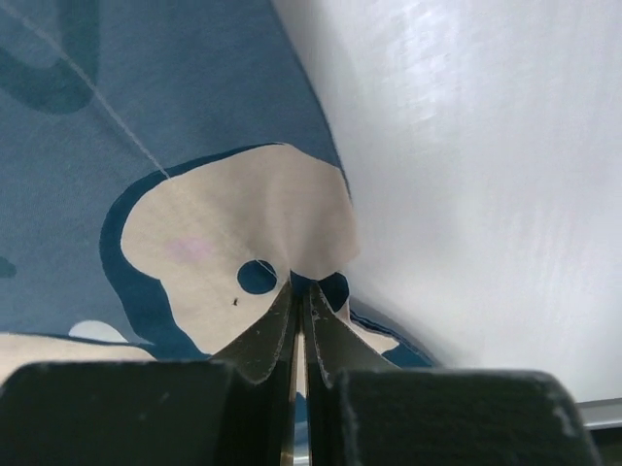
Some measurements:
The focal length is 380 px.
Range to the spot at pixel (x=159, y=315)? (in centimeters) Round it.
15 centimeters
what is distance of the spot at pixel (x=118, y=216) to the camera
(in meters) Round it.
0.12 meters
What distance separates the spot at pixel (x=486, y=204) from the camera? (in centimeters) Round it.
12 centimeters
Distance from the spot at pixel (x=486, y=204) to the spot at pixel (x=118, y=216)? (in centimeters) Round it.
12 centimeters
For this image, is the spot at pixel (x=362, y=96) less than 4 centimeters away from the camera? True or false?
false
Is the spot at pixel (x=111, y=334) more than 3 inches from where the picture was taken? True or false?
true
